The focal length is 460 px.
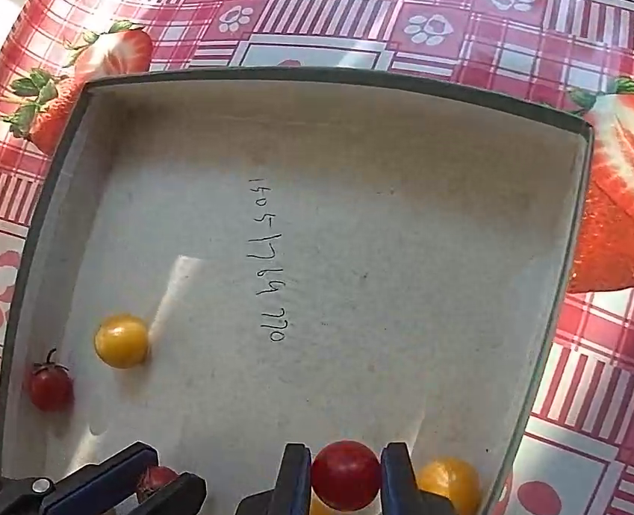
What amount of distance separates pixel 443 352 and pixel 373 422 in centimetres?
3.3

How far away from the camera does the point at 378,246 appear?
0.155 m

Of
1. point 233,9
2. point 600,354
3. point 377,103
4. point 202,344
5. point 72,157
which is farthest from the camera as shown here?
point 233,9

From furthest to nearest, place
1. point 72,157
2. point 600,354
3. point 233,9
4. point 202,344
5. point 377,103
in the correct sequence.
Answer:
point 233,9, point 72,157, point 202,344, point 377,103, point 600,354

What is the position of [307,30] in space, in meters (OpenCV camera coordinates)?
(-0.006, -0.106, 0.195)

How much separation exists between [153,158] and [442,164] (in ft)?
0.428

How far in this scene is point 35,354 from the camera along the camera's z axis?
194 mm

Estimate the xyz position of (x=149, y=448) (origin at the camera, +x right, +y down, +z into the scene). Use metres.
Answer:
(-0.066, 0.071, 0.159)

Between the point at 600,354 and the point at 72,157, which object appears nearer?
the point at 600,354

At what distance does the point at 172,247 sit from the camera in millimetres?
189

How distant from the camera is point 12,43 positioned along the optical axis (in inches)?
7.37

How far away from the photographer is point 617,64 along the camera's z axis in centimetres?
14.1

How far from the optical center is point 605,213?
0.438 feet

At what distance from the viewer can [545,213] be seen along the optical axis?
0.446ft

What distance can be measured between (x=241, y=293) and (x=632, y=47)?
18.7 centimetres

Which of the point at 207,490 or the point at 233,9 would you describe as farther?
the point at 233,9

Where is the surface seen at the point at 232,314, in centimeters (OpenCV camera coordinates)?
(-3.2, 2.1, 17.1)

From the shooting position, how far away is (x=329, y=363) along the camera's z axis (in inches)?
6.02

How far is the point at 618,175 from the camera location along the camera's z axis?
0.134m

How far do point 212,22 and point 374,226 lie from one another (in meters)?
0.152

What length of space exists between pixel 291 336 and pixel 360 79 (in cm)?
9.0

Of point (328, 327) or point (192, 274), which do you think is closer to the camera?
point (328, 327)

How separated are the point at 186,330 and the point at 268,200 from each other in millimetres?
61
